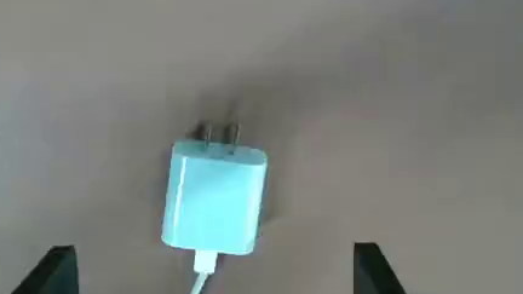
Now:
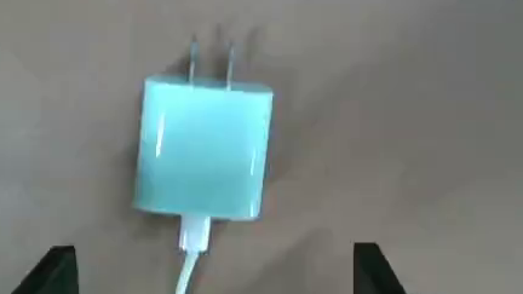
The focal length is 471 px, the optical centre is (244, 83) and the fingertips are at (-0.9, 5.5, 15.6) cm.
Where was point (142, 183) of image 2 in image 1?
[167, 224]
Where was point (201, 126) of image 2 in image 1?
[212, 187]
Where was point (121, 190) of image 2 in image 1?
[152, 207]
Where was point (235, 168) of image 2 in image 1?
[237, 218]
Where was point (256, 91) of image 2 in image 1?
[253, 163]
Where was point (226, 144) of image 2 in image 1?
[230, 201]
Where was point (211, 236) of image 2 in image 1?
[218, 262]
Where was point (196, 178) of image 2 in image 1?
[207, 224]
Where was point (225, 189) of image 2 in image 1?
[229, 233]
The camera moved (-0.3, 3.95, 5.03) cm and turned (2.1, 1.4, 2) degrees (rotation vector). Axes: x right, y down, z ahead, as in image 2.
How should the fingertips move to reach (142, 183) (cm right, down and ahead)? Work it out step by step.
In image 1: (167, 224)
Lens distortion: small
Without the rotation = (167, 224) rotated by (-2.1, -1.4, -2) degrees = (160, 247)
Parallax in y = 247 - 183 = 64 px
Pixels from centre = 247 - 83 = 164 px
Depth = (focal length * move down - pixels from centre * move ahead) / parallax = (471 * 3.95 - 164 * 5.03) / 64 = (1860.45 - 824.92) / 64 = 1035.53 / 64 = 16.2 cm
Right of the camera = (x - centre x) * depth / focal length = (142 - 244) * 16.2 / 471 = -3.5 cm
Down from the camera = (y - centre y) * depth / focal length = (183 - 83) * 16.2 / 471 = 3.4 cm
Offset = (right, down, depth) - fingertips = (-3.5, 3.4, 16.2) - (-0.9, 5.5, 15.6) = (-2.6, -2.1, 0.6) cm
Would the fingertips close on that exact spot? no
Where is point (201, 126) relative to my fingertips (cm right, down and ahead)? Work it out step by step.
In image 1: (212, 187)
Lens distortion: small
Without the rotation = (212, 187) rotated by (-2.1, -1.4, -2) degrees = (204, 207)
Parallax in y = 207 - 126 = 81 px
Pixels from centre = 207 - 83 = 124 px
Depth = (focal length * move down - pixels from centre * move ahead) / parallax = (471 * 3.95 - 124 * 5.03) / 81 = (1860.45 - 623.72) / 81 = 1236.73 / 81 = 15.3 cm
Right of the camera = (x - centre x) * depth / focal length = (201 - 244) * 15.3 / 471 = -1.4 cm
Down from the camera = (y - centre y) * depth / focal length = (126 - 83) * 15.3 / 471 = 1.4 cm
Offset = (right, down, depth) - fingertips = (-1.4, 1.4, 15.3) - (-0.9, 5.5, 15.6) = (-0.5, -4.1, -0.3) cm
Would the fingertips close on that exact spot? no
